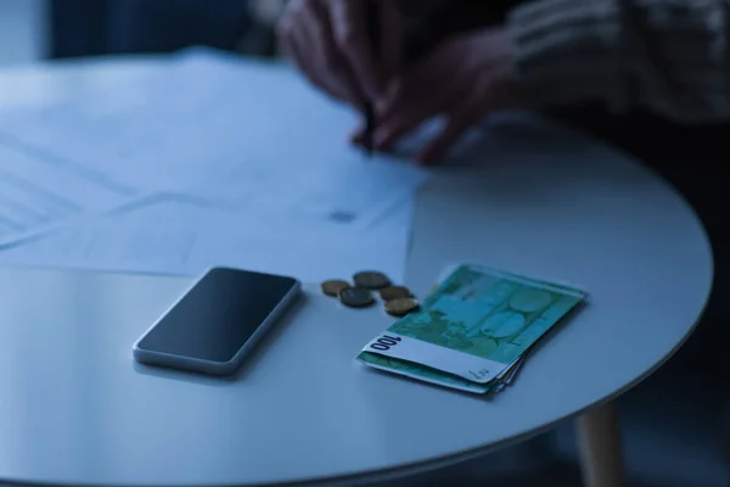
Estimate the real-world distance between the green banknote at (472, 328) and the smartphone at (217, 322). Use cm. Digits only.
16.2

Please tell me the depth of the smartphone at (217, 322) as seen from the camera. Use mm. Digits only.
925

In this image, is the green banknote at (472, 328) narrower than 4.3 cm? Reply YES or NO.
NO

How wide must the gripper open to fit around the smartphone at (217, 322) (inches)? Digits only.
2.3

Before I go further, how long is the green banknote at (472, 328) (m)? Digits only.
0.144

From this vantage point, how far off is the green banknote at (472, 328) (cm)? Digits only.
94.1

